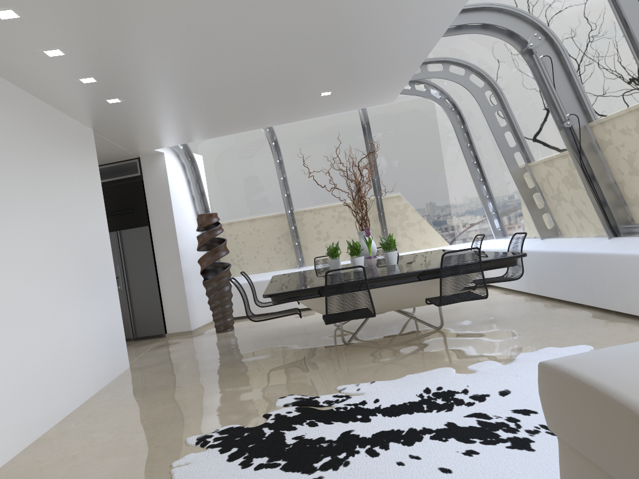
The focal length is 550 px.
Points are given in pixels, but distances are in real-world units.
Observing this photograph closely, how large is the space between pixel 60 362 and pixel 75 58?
258 centimetres

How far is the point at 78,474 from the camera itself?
3.35 m

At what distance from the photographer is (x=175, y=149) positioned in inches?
360

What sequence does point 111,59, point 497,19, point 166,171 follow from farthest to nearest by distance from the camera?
point 166,171
point 497,19
point 111,59

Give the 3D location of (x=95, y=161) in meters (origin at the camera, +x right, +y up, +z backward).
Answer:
(-2.67, 0.93, -6.60)

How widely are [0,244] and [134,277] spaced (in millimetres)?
4811

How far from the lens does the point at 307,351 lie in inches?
235

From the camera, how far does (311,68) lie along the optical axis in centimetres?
561

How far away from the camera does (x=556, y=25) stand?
213 inches

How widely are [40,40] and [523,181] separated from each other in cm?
574

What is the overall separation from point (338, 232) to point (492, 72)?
3751mm

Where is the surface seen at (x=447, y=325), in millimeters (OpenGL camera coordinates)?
(1436, -968, -6197)

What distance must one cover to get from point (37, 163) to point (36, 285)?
1.16 meters

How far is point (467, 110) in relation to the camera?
840cm

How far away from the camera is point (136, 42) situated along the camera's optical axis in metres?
4.28

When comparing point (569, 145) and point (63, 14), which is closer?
point (63, 14)

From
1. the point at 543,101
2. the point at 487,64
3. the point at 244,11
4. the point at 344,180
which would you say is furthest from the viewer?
the point at 344,180

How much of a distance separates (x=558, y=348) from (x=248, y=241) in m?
6.32

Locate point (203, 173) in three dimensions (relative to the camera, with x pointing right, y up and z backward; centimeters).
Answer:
(-202, 115, -966)

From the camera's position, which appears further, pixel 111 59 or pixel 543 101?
pixel 543 101

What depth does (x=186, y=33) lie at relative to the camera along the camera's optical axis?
426 centimetres

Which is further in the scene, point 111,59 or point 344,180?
point 344,180

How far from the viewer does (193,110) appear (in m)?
6.51
